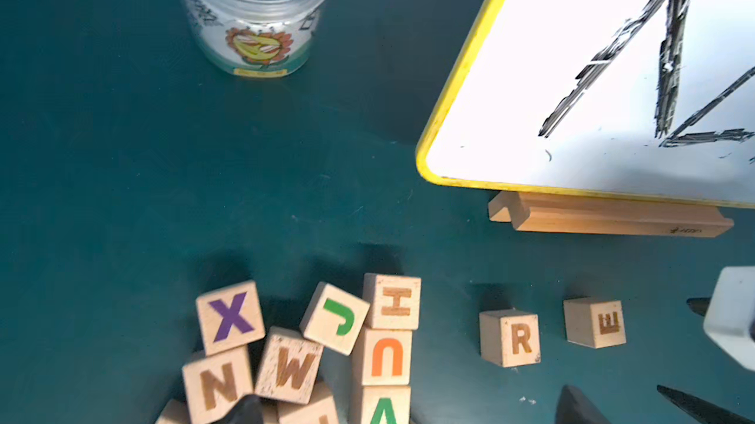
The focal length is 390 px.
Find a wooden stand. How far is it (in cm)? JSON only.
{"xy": [533, 212], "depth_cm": 24.5}
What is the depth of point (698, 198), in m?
0.301
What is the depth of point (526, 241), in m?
0.310
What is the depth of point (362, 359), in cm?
22.7
